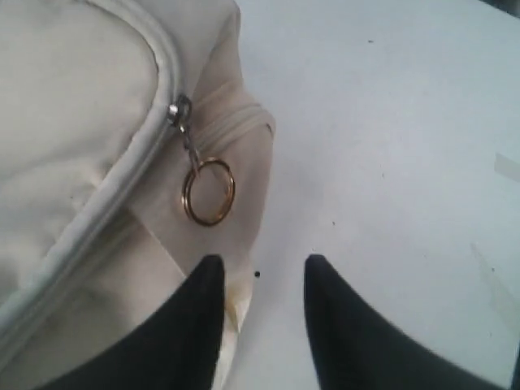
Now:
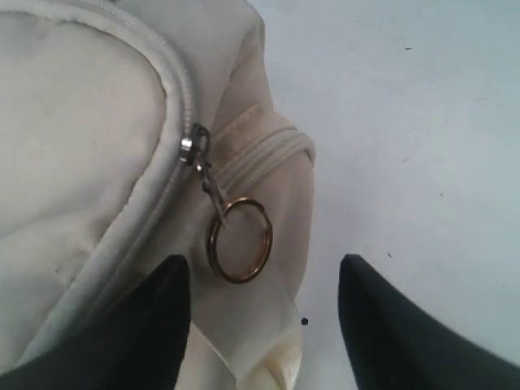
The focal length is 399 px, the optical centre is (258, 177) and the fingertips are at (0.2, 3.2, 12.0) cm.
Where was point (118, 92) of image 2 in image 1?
[119, 65]
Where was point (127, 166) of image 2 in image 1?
[126, 122]
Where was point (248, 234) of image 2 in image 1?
[215, 188]
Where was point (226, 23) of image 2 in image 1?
[208, 13]
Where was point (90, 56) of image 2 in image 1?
[97, 34]
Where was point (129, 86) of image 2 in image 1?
[129, 61]
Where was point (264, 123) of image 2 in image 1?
[234, 98]
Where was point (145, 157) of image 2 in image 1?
[140, 116]
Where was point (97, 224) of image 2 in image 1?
[102, 164]
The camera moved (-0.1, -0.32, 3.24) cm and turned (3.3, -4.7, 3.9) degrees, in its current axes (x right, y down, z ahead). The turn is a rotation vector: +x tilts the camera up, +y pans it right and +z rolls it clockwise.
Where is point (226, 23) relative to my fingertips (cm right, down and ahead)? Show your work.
Same point in image 1: (208, 13)
Lens distortion: small
Corrected for the turn = (208, 13) rotated by (-3.3, 4.7, -3.9) degrees = (232, 43)
Disparity in y = 43 - 23 = 20 px
Pixels from centre = 43 - 177 = -134 px
Depth = (focal length * move down - pixels from centre * move ahead) / disparity = (399 * (-0.32) - (-134) * 3.24) / 20 = (-127.68 - (-434.16)) / 20 = 306.48 / 20 = 15.3 cm
Right of the camera = (x - centre x) * depth / focal length = (226 - 258) * 15.3 / 399 = -1.2 cm
Down from the camera = (y - centre y) * depth / focal length = (23 - 177) * 15.3 / 399 = -5.9 cm
Offset = (right, down, depth) - fingertips = (-1.2, -5.9, 15.3) - (0.2, 3.2, 12.0) = (-1.4, -9.1, 3.3) cm
Is that point where the fingertips would close? no
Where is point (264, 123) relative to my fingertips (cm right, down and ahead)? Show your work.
Same point in image 1: (234, 98)
Lens distortion: small
Corrected for the turn = (234, 98) rotated by (-3.3, 4.7, -3.9) degrees = (262, 122)
Disparity in x = 262 - 264 = -2 px, too small to triangulate
Estimated depth ≈ 15.4 cm
Right of the camera = (x - centre x) * depth / focal length = (264 - 258) * 15.4 / 399 = 0.2 cm
Down from the camera = (y - centre y) * depth / focal length = (123 - 177) * 15.4 / 399 = -2.1 cm
Offset = (right, down, depth) - fingertips = (0.2, -2.1, 15.4) - (0.2, 3.2, 12.0) = (0.0, -5.3, 3.4) cm
Is that point where the fingertips would close? no
